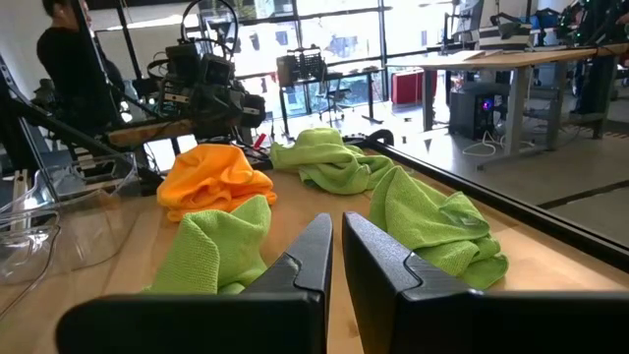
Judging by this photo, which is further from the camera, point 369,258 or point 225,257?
point 225,257

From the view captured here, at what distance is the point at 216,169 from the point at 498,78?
3.707 m

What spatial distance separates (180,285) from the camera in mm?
246

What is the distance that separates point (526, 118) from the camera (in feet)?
10.997

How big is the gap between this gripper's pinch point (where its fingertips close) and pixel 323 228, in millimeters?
20

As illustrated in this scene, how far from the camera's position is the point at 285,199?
1.933ft

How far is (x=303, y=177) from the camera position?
24.65 inches

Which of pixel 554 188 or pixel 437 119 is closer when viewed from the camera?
pixel 554 188

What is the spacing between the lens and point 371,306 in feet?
0.247

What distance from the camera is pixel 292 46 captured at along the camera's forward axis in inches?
145.53

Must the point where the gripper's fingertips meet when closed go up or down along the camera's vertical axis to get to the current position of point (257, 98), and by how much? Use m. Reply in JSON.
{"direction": "up", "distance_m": 0.163}

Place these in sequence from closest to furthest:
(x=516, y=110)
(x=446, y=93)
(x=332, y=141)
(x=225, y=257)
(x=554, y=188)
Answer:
(x=225, y=257), (x=332, y=141), (x=554, y=188), (x=516, y=110), (x=446, y=93)

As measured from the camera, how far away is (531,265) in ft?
1.124

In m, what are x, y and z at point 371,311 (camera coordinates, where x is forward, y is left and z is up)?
(0.076, -0.014, -0.033)

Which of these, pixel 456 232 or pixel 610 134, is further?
pixel 610 134

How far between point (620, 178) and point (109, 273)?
3.117 meters

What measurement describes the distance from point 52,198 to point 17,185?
7.5 centimetres

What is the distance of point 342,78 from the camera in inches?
154.04

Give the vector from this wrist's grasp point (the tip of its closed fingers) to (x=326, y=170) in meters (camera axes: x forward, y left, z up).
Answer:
(0.476, -0.015, 0.027)

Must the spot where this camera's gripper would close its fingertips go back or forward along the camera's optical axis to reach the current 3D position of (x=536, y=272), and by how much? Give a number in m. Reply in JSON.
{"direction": "forward", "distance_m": 0.223}

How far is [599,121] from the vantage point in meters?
2.998

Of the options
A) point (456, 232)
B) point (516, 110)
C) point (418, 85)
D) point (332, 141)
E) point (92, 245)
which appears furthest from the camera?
point (418, 85)

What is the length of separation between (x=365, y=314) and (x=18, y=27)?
14.740 ft

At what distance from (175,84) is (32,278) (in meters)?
0.347

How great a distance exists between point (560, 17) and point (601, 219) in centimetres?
211.2

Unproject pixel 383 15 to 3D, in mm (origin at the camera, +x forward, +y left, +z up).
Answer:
(3751, -842, 1894)

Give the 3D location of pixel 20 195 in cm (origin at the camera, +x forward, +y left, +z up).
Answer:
(59.8, 55.4, -3.8)
